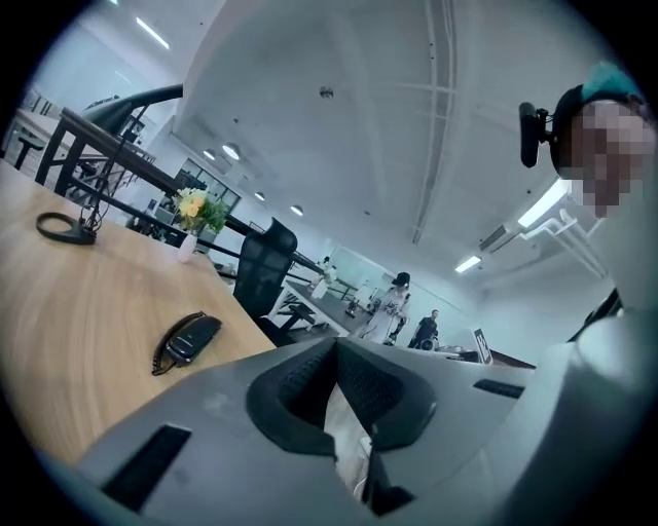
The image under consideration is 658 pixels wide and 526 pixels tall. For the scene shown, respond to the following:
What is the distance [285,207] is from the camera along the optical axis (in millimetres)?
6127

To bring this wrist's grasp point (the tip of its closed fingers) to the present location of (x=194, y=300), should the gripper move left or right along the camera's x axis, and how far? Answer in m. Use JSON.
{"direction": "left", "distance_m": 0.437}

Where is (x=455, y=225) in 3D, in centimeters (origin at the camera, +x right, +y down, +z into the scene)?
(284.7, -84.3, 294.9)

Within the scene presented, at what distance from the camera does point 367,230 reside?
17.224 feet

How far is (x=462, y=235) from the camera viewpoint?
121.18 inches

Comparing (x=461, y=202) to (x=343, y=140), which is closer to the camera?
(x=461, y=202)

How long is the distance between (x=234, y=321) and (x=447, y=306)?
17.763 feet

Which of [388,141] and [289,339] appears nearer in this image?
[289,339]

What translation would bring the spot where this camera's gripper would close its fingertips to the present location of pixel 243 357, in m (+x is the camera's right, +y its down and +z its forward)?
(-0.235, 0.192, 0.223)

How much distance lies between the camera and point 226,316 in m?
0.436

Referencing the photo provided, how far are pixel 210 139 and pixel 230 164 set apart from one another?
4.662ft

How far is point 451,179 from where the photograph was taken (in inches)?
80.54

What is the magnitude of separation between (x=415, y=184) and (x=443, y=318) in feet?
12.854

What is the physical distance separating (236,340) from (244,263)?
0.538 meters

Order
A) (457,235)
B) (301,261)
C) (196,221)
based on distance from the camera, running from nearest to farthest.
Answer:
1. (196,221)
2. (301,261)
3. (457,235)

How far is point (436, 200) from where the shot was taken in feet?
8.955

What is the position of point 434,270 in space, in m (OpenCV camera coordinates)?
(3.281, 0.270, 4.424)

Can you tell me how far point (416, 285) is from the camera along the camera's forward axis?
4.476m

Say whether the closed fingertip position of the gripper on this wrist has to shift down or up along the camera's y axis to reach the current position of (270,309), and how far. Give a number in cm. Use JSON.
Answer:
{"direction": "down", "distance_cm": 32.4}

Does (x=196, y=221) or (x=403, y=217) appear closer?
(x=196, y=221)

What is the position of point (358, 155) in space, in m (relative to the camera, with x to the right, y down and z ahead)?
(0.572, -2.272, 2.899)

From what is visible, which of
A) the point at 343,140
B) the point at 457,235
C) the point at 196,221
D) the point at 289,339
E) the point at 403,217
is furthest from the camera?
the point at 403,217

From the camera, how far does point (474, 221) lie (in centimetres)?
245.7

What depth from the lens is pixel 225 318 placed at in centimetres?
42.4

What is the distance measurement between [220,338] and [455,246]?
4.925 meters

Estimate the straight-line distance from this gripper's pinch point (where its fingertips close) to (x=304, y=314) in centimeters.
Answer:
111.4

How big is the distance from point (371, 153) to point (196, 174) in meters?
6.256
